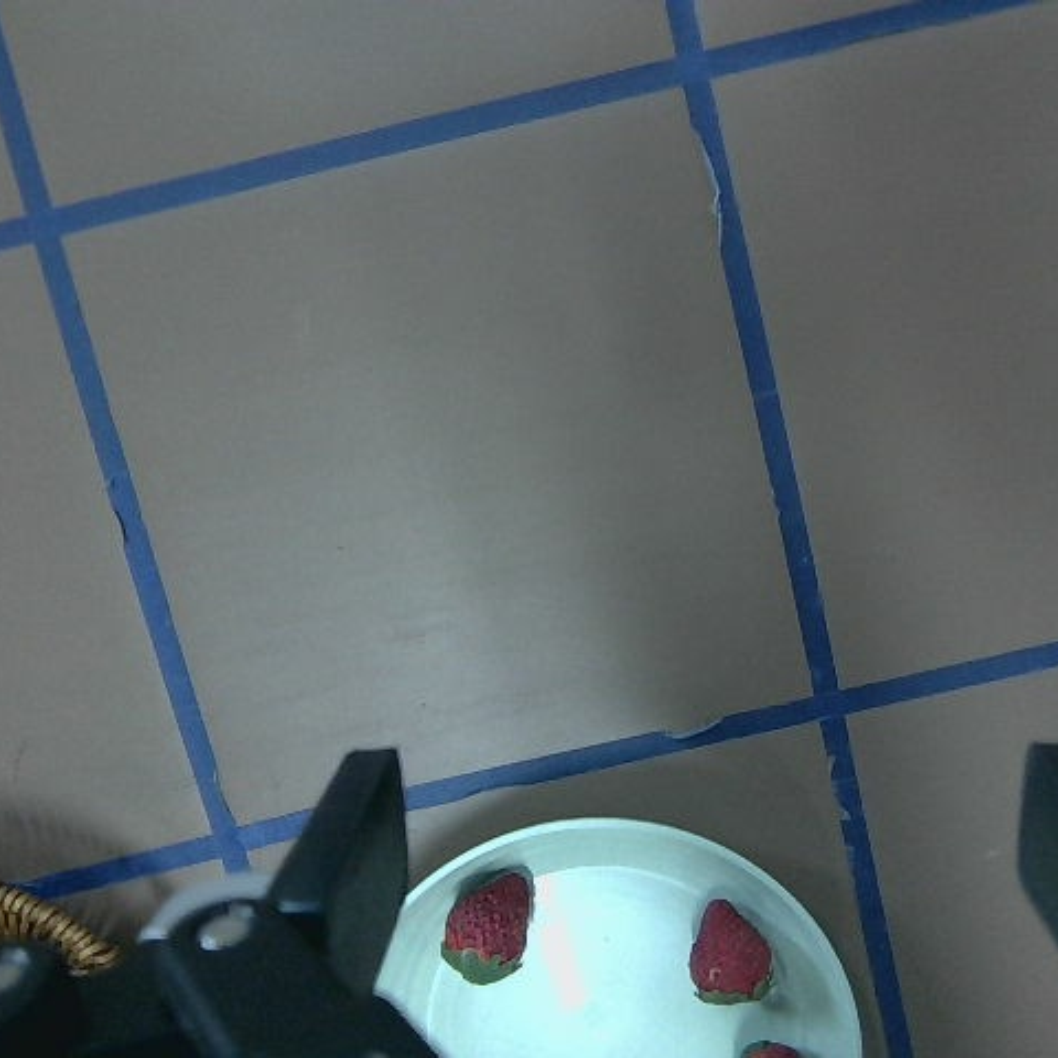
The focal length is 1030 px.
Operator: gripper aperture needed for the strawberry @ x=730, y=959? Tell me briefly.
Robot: Probably around 0.029 metres.
